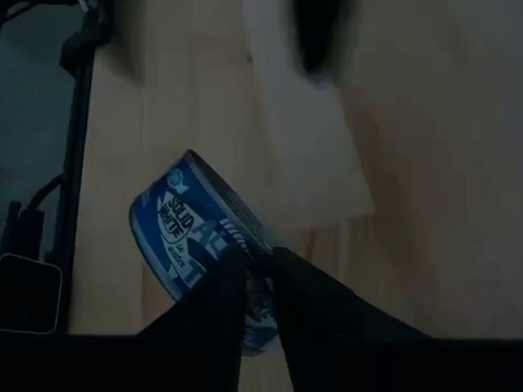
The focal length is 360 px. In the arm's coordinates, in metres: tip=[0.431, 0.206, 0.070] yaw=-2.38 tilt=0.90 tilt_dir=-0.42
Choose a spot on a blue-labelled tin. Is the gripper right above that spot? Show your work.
Blue-labelled tin: pixel (192, 218)
Going straight down, the gripper lands at: (314, 298)
Gap right in the picture: about -0.020 m
Gap up in the picture: about 0.014 m
Picture right, in the arm's axes = (cos(yaw), sin(yaw)) = (cos(-2.38), sin(-2.38)) = (-0.724, -0.690)
Picture up, in the arm's axes = (-sin(yaw), cos(yaw)) = (0.690, -0.724)
Move = gap right * picture right + gap up * picture up = -0.020 * (-0.724, -0.690) + 0.014 * (0.690, -0.724) = (0.024, 0.004) m
New position = tip + move = (0.431, 0.206) + (0.024, 0.004) = (0.455, 0.210) m
Distance to move = sqrt(0.024^2 + 0.004^2) = 0.024 m
Lined up (within 0.02 m)? 0.024 >= 0.02, so no
